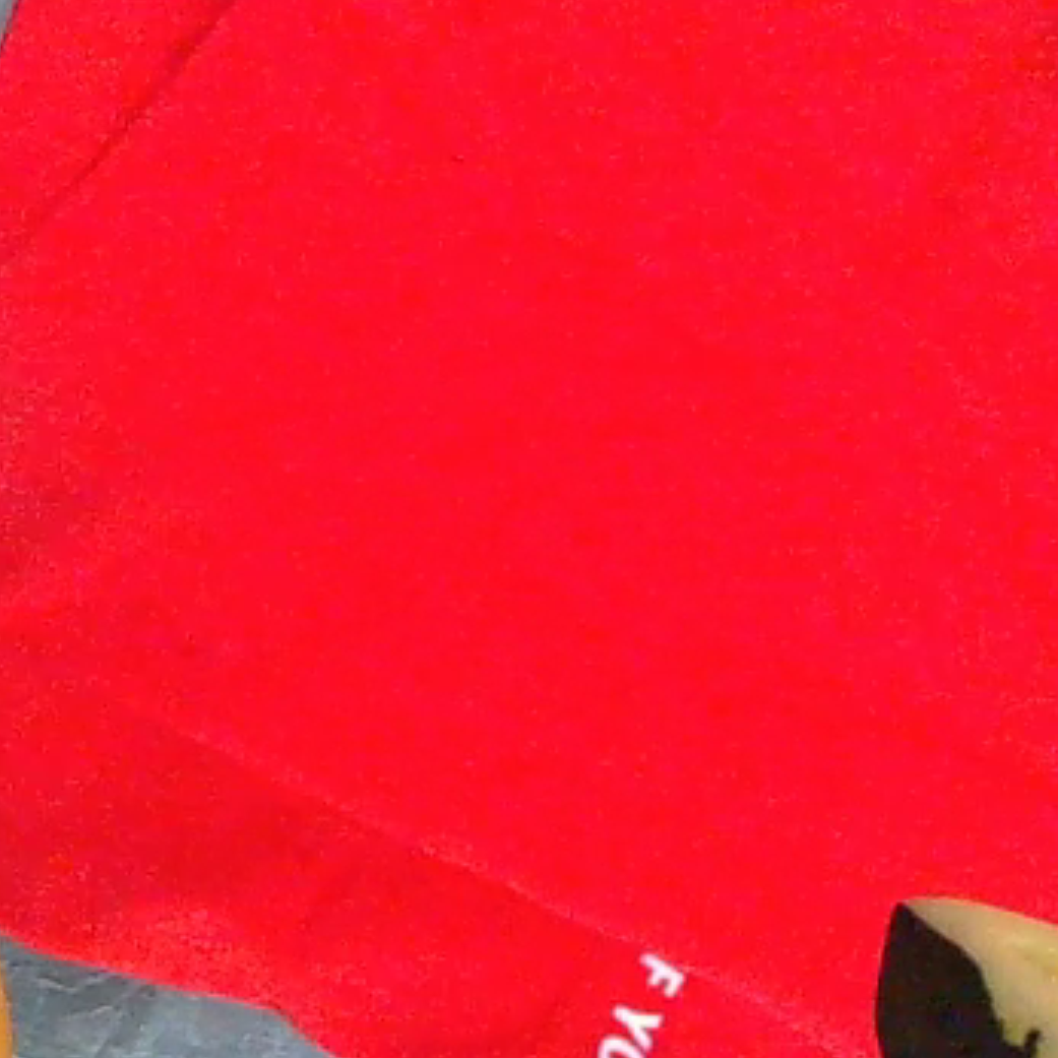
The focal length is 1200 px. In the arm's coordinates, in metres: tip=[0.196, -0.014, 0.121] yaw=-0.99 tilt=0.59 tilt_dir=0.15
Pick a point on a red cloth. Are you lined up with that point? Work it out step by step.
Red cloth: pixel (632, 397)
Going straight down, the gripper lands at: (274, 787)
Offset right in the picture ≈ 0.064 m
Offset up in the picture ≈ 0.067 m
Picture right, in the arm's axes = (cos(yaw), sin(yaw)) = (cos(-0.99), sin(-0.99)) = (0.549, -0.836)
Picture up, in the arm's axes = (-sin(yaw), cos(yaw)) = (0.836, 0.549)
Move = offset right * picture right + offset up * picture up = 0.064 * (0.549, -0.836) + 0.067 * (0.836, 0.549) = (0.091, -0.017) m
New position = tip + move = (0.196, -0.014) + (0.091, -0.017) = (0.287, -0.031) m
Length of the move = sqrt(0.091^2 + (-0.017)^2) = 0.093 m
Lined up (within 0.02 m)? 0.093 >= 0.02, so no
